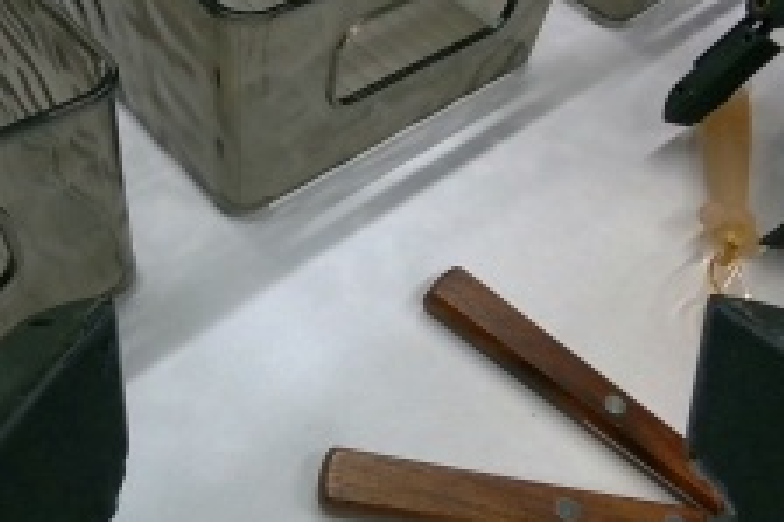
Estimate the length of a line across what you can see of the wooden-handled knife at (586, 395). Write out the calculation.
Real size ≈ 9.1 cm
Endpoints: (434, 282), (709, 488)
Size in the image = √((709 - 434)² + (488 - 282)²) = 344 px
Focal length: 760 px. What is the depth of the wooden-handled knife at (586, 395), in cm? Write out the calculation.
Depth = focal length · real size / size in the image = 760 · 9.1 / 344 = 20.1 cm
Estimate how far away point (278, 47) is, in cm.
19.3
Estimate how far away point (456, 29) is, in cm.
30.8
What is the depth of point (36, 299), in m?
0.192
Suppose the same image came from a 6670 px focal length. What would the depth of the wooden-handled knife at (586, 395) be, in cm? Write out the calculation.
Depth = focal length · real size / size in the image = 6670 · 9.1 / 344 = 176.4 cm
